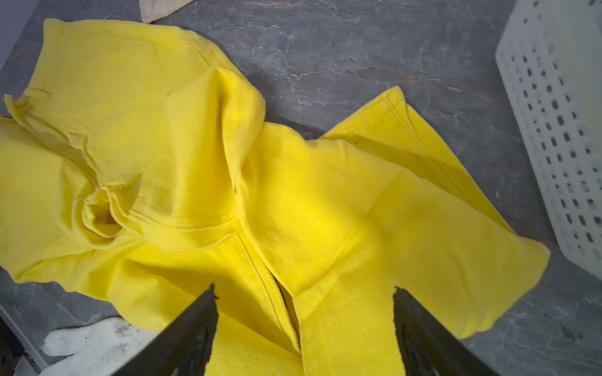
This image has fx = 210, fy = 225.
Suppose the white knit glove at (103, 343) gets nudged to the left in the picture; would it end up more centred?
no

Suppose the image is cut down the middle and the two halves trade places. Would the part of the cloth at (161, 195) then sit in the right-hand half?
yes

